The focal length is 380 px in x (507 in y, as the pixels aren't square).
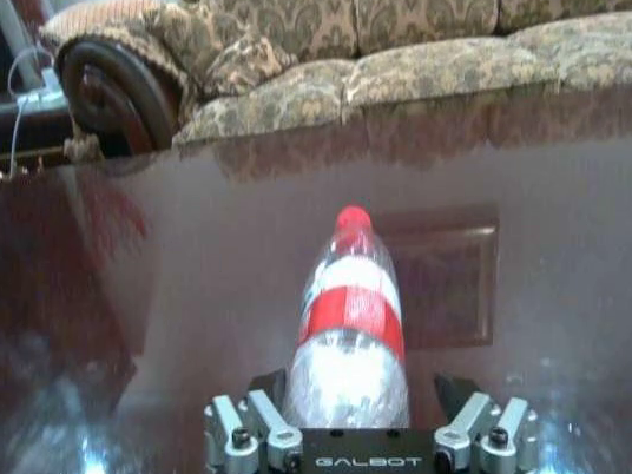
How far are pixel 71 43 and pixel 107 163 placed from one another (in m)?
0.56

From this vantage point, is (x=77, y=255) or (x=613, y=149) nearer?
(x=613, y=149)

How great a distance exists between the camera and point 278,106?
1.12m

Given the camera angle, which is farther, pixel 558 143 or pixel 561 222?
pixel 558 143

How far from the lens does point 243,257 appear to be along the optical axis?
419 mm

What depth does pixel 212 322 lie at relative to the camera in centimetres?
33.2

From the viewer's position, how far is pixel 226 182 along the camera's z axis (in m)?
0.61

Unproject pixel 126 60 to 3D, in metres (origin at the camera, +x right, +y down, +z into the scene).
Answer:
(-0.546, -0.382, 1.154)

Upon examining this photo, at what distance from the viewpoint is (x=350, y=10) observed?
1.50 meters

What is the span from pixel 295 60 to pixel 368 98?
0.58m

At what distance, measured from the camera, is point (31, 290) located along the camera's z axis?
0.44 metres

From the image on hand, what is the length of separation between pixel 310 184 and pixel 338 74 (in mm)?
851

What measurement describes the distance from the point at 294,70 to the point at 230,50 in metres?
0.24

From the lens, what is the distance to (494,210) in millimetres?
342

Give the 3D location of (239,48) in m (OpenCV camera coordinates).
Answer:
(-0.252, -0.471, 1.318)

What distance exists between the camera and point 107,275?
443mm

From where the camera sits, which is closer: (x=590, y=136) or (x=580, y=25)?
(x=590, y=136)
